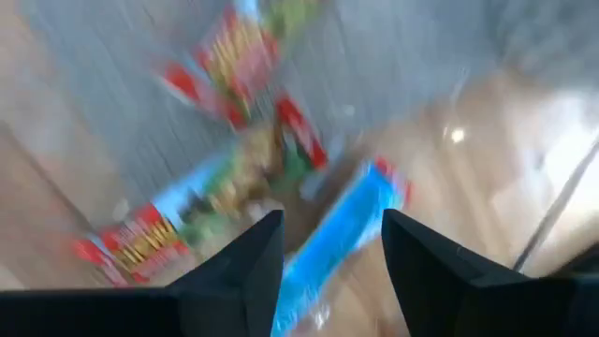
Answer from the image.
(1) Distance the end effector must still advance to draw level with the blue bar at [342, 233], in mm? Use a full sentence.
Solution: Along where the gripper points, the separation between its tips and the blue bar at [342, 233] is 47 millimeters.
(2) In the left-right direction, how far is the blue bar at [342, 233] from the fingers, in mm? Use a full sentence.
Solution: Relative to the jaws, the side-to-side position of the blue bar at [342, 233] is 10 millimeters to the right.
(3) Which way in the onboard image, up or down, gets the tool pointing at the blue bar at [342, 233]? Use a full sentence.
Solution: As shown by the wrist cam, the gripper reaches the blue bar at [342, 233] in aim by moving down.
